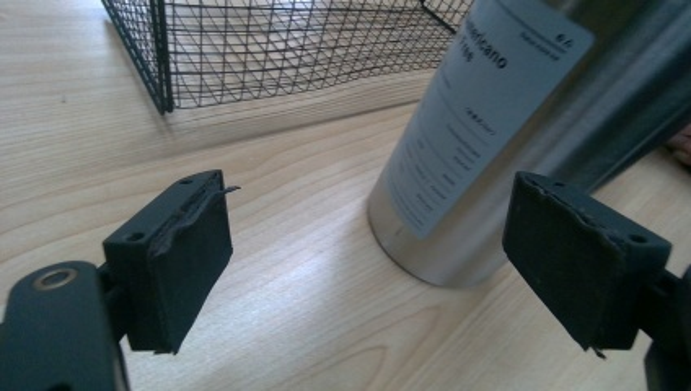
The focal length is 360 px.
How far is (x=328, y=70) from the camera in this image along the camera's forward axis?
30.2 cm

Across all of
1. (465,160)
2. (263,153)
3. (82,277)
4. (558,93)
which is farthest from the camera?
(263,153)

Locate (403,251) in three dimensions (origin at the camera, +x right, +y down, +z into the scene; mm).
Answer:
(30, 30, 187)

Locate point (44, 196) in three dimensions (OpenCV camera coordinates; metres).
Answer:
(-0.144, 0.000, 0.167)

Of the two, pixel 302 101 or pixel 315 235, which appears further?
pixel 302 101

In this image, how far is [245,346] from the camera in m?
0.151

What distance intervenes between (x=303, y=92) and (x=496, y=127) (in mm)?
181

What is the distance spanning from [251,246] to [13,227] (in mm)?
103

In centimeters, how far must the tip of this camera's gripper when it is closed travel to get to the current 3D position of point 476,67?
6.1

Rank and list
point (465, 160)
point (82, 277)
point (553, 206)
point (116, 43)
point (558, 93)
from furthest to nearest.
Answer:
point (116, 43) → point (465, 160) → point (558, 93) → point (553, 206) → point (82, 277)

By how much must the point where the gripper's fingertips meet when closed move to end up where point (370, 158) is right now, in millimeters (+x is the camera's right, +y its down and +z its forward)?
(13, -21, 140)

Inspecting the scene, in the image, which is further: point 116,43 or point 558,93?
point 116,43

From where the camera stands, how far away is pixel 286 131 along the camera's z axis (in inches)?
9.51

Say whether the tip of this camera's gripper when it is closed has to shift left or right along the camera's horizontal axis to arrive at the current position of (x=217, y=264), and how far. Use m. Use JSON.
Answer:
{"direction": "left", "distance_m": 0.039}

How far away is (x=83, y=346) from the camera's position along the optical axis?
0.164 ft

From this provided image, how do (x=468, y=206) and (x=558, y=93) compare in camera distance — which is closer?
(x=558, y=93)

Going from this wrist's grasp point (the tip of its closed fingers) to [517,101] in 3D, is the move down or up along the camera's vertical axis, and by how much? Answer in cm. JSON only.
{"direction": "up", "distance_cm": 2.7}

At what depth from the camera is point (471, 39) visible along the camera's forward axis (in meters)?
0.127

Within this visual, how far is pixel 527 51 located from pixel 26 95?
25.5 cm

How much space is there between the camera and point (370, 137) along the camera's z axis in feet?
0.861

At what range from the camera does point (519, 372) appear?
177 mm

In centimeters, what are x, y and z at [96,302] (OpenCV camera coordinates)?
(-4.1, 1.8, 5.8)

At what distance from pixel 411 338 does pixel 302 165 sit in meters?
0.120

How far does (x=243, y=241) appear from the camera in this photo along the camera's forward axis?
0.594 ft

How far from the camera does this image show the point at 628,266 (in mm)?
66

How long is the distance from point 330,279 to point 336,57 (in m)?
0.218
